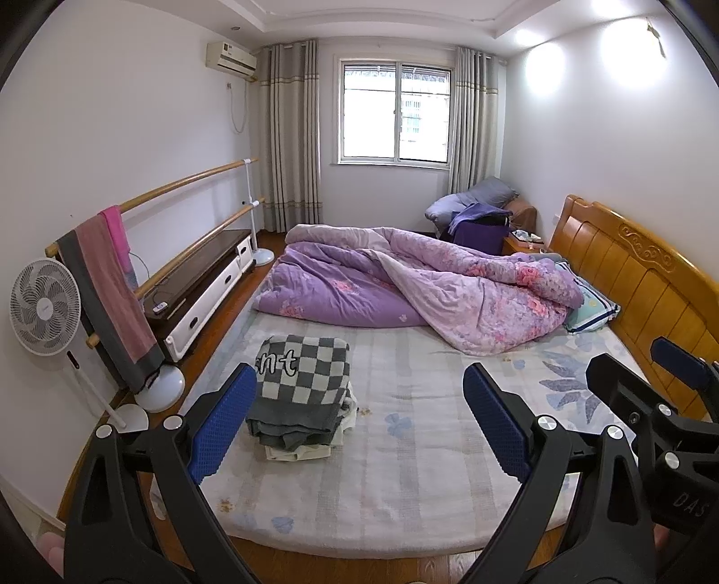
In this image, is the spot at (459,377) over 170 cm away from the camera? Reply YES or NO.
NO.
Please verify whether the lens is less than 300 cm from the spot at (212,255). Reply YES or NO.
YES.
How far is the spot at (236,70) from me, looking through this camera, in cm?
206
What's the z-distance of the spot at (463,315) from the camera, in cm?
116
